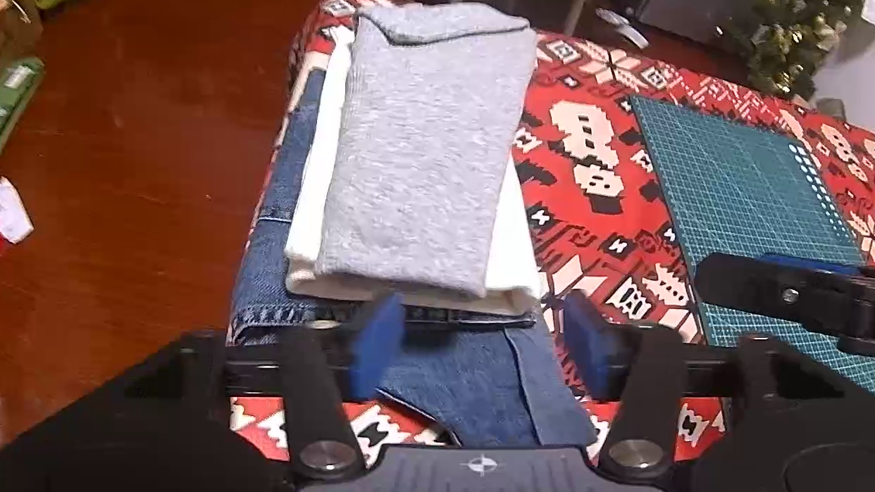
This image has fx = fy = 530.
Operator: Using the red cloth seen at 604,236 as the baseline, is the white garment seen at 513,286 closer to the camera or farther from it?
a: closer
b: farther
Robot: a
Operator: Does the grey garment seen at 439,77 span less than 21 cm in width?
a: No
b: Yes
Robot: b
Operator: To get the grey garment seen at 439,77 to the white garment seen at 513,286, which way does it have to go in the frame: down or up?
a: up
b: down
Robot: b
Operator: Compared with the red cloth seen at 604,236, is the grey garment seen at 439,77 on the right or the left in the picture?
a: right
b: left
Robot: b
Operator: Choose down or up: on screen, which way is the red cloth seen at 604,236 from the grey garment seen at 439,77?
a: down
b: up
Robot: a
